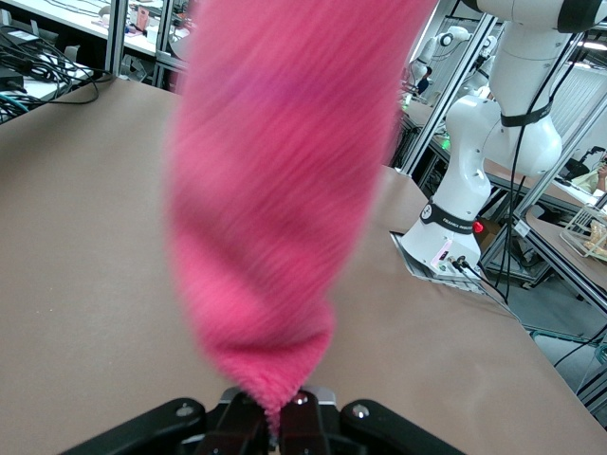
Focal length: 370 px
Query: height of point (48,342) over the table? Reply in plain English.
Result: Point (48,342) is 0.0 cm above the table.
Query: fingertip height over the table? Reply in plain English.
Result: The tool tip's height over the table is 28.3 cm.
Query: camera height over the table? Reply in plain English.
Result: The lens's height over the table is 41.5 cm.
